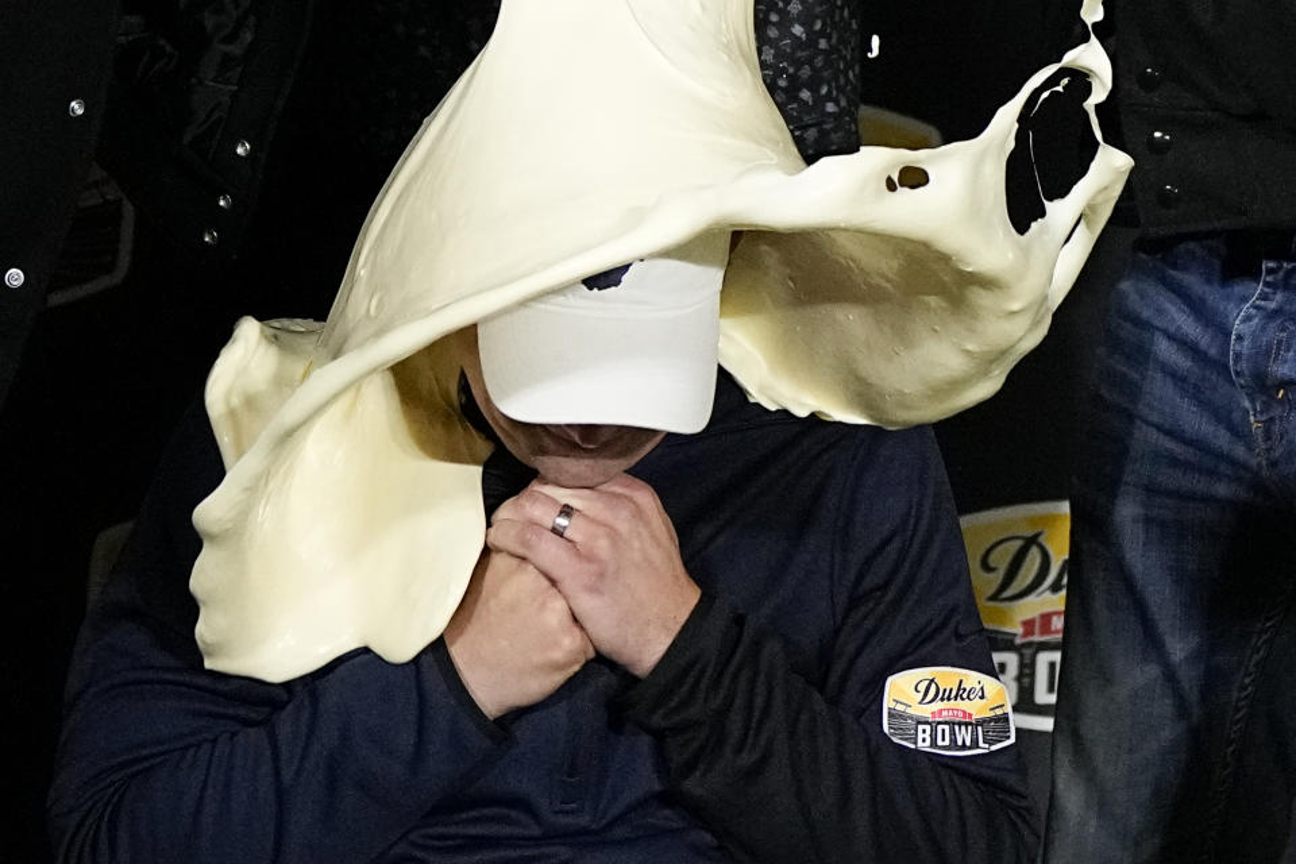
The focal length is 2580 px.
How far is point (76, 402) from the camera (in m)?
2.346
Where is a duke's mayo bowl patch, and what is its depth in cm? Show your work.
Position in the image: (947, 712)
Opposite edges: (882, 704), (1011, 720)
Apparent span = sqrt((1011 - 882)^2 + (720 - 704)^2) = 130 px
Real span: about 9.8 cm
Distance from the camera = focal length * real span / apparent span = 2580 * 9.8 / 130 = 194.5 cm
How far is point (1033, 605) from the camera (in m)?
2.726
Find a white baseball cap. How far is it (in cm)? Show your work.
Position in the image: (614, 344)
Opposite edges: (488, 388), (717, 312)
Apparent span = sqrt((717 - 488)^2 + (388 - 312)^2) = 241 px
Real span: about 15.2 cm
Distance from the camera = focal length * real span / apparent span = 2580 * 15.2 / 241 = 162.7 cm
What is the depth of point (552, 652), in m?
1.824
